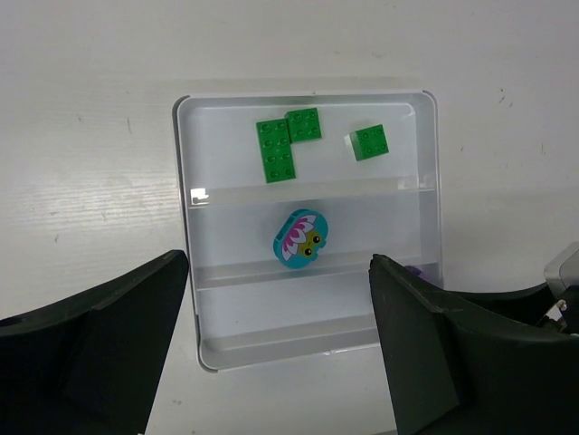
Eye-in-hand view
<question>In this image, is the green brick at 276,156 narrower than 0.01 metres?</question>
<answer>nope</answer>
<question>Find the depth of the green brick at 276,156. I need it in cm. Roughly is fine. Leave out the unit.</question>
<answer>37</answer>
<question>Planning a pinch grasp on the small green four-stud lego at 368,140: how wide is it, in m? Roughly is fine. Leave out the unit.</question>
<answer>0.04</answer>
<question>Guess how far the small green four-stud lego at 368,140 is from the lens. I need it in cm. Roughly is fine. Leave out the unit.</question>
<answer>38</answer>
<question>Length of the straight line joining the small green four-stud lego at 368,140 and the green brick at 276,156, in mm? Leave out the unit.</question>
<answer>100</answer>
